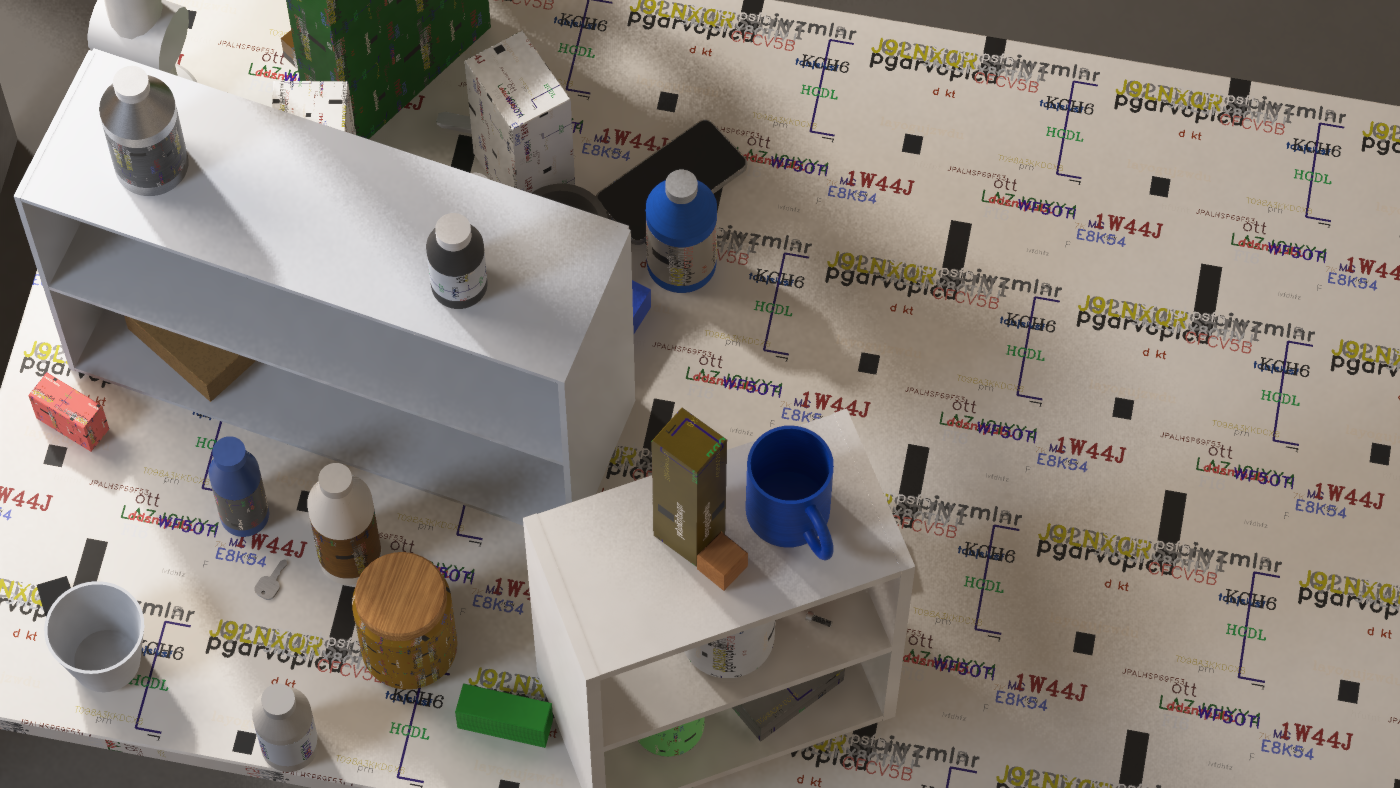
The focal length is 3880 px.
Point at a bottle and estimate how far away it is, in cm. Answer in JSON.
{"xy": [681, 233], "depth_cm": 365.3}
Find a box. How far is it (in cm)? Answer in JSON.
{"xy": [69, 411], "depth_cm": 364.0}
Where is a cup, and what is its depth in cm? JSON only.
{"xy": [96, 634], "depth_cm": 359.2}
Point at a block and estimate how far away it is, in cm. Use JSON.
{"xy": [722, 561], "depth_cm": 322.1}
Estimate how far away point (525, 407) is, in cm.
350.7
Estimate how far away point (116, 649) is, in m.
3.586
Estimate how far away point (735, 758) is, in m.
3.532
